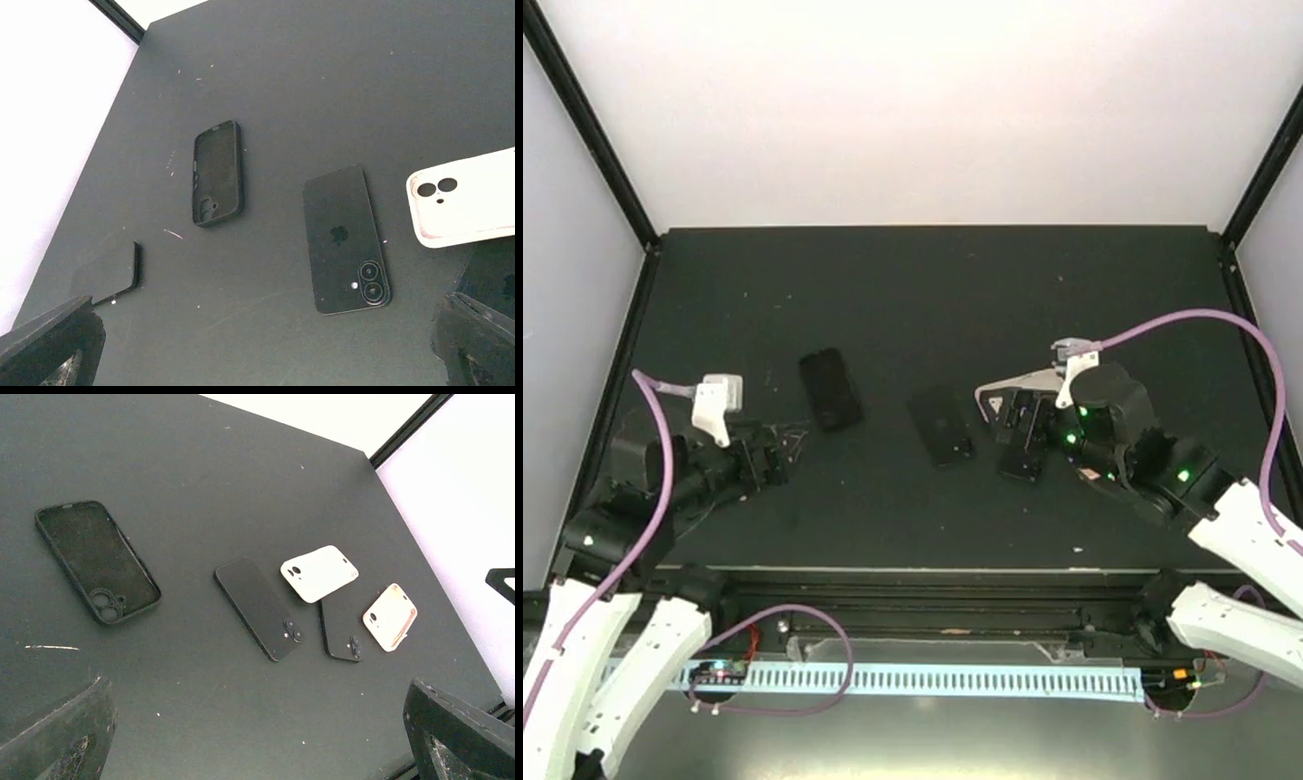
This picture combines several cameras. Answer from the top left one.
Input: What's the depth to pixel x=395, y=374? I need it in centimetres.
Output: 28.2
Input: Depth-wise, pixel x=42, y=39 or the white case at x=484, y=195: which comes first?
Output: white case at x=484, y=195
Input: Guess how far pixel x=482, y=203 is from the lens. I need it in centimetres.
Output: 29.0
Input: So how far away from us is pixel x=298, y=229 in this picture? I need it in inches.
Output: 15.1
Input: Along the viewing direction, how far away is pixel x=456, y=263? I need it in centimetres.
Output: 29.0
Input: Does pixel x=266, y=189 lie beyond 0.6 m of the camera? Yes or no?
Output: no
